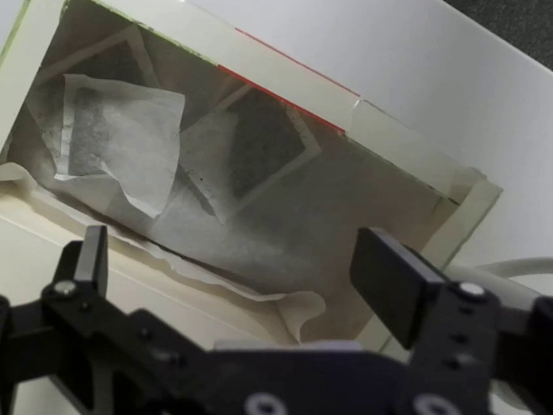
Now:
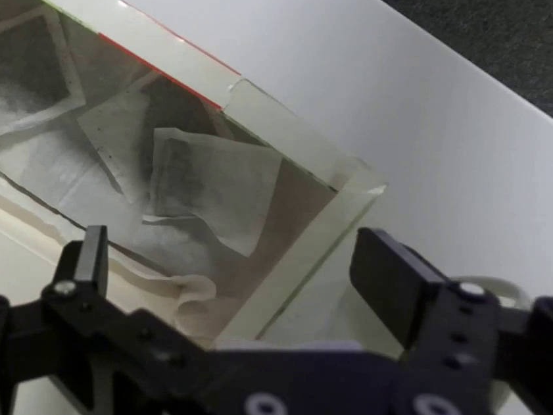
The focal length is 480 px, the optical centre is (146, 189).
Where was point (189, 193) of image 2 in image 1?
[285, 208]
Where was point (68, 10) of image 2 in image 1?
[186, 43]
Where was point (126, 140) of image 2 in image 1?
[215, 161]
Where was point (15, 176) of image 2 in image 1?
[102, 207]
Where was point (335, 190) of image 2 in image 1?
[456, 202]
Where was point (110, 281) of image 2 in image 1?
[225, 308]
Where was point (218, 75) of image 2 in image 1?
[340, 98]
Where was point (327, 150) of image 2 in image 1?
[448, 164]
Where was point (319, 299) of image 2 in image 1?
hidden
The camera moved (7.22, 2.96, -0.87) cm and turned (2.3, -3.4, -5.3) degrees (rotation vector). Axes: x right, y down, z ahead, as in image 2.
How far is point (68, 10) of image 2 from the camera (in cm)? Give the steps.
Same point in image 1: (186, 43)
Lens distortion: small
With the camera's turn undone = (186, 43) rotated by (-2.3, 3.4, 5.3) degrees = (227, 68)
Shift in x = 227 - 68 = 159 px
Pixels from centre = 227 - 146 = 81 px
Depth = (focal length * move right - pixels from centre * move ahead) / shift = (480 * 7.22 - 81 * (-0.87)) / 159 = (3465.6 - (-70.47)) / 159 = 3536.07 / 159 = 22.2 cm
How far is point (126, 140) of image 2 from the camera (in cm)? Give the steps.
Same point in image 1: (215, 161)
Lens distortion: small
With the camera's turn undone = (215, 161) rotated by (-2.3, 3.4, 5.3) degrees = (246, 188)
Shift in x = 246 - 126 = 120 px
Pixels from centre = 246 - 146 = 100 px
Depth = (focal length * move right - pixels from centre * move ahead) / shift = (480 * 7.22 - 100 * (-0.87)) / 120 = (3465.6 - (-87)) / 120 = 3552.6 / 120 = 29.6 cm
